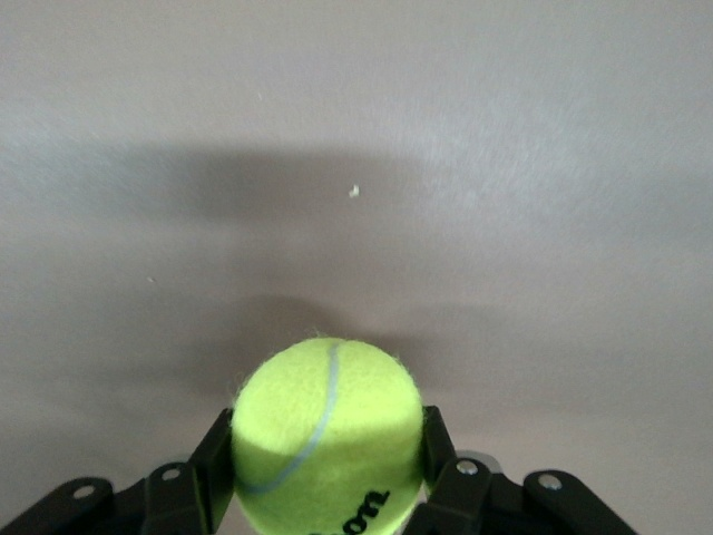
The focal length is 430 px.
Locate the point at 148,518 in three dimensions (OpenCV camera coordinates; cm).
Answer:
(-4.4, 5.2, 8.9)

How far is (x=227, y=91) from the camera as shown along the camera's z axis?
188 millimetres

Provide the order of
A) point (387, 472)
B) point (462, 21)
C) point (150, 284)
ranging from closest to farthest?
1. point (387, 472)
2. point (462, 21)
3. point (150, 284)

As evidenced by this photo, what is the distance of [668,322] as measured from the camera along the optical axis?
0.668 feet

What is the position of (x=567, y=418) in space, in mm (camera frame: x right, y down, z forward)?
(105, 75, 216)

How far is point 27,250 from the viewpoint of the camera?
8.16 inches

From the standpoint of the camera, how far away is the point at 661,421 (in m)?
0.21

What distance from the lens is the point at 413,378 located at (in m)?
0.21

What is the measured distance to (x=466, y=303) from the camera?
0.20 m

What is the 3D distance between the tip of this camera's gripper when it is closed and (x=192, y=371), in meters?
0.09

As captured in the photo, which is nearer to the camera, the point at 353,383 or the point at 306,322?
the point at 353,383

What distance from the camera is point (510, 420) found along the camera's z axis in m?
0.22

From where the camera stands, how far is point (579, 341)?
20.7 centimetres

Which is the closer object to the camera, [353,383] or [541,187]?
[353,383]

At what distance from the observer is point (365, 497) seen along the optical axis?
12.4 centimetres

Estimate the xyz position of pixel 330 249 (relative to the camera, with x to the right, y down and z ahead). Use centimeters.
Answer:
(-1.4, -0.9, 20.2)

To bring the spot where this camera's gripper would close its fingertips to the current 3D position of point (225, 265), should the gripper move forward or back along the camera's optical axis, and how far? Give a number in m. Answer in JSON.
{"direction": "forward", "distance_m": 0.042}

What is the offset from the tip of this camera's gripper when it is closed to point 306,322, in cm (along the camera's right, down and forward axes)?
(-1.5, -3.4, 4.6)

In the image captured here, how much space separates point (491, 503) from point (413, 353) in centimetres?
11.2

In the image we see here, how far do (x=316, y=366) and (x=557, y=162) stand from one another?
0.14m

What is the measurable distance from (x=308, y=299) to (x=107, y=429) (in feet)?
0.43

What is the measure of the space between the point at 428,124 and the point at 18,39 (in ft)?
0.60

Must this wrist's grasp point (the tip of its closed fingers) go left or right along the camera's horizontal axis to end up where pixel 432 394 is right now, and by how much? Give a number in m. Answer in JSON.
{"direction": "right", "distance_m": 0.048}

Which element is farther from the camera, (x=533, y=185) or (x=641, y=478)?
(x=641, y=478)

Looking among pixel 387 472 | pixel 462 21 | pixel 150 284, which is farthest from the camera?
pixel 150 284

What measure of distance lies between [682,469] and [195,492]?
241 mm

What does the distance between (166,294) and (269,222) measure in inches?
2.48
